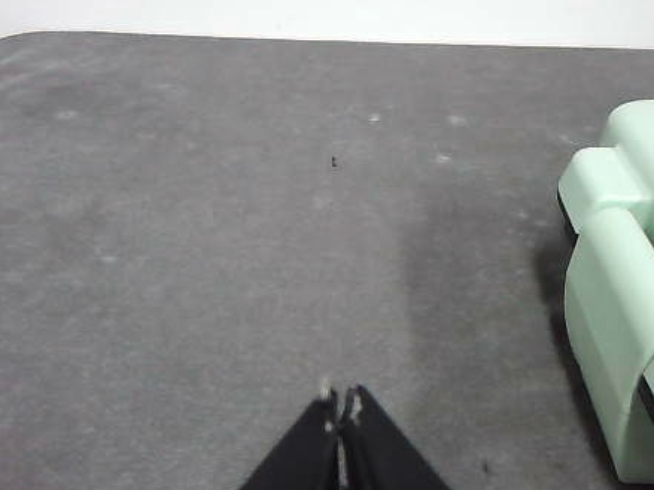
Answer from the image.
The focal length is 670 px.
**In the actual world, the spot at pixel x=374, y=142 is how far from the spot at pixel x=110, y=106?**
The estimated distance from the spot at pixel x=110, y=106 to the spot at pixel x=374, y=142 is 8.3 in.

**In the actual world, the spot at pixel x=407, y=204 is how far from the spot at pixel x=131, y=460?**
The estimated distance from the spot at pixel x=131, y=460 to the spot at pixel x=407, y=204 is 8.9 in.

**In the actual world, the spot at pixel x=183, y=32 is how far from the spot at pixel x=9, y=288?**
The estimated distance from the spot at pixel x=9, y=288 to the spot at pixel x=183, y=32 is 16.6 in.

